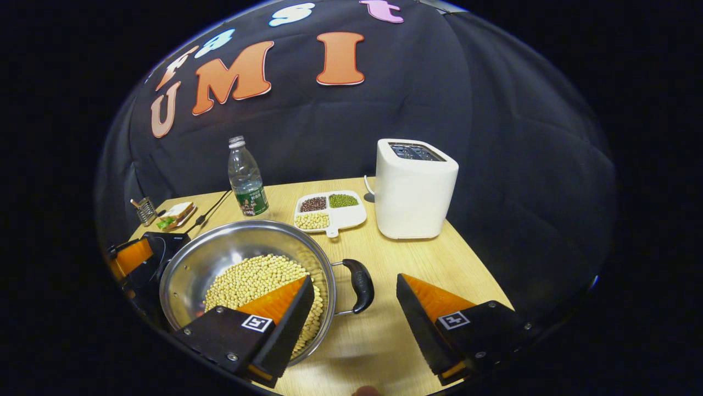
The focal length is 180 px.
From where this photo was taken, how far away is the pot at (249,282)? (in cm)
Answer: ~20.1 centimetres
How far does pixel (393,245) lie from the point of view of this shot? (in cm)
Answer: ~29.4 centimetres
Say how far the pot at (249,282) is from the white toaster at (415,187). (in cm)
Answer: ~29.3 centimetres
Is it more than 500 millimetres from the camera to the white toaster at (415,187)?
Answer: no
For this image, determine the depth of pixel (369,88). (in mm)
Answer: ~482 millimetres
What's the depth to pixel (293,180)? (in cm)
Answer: ~63.3 centimetres
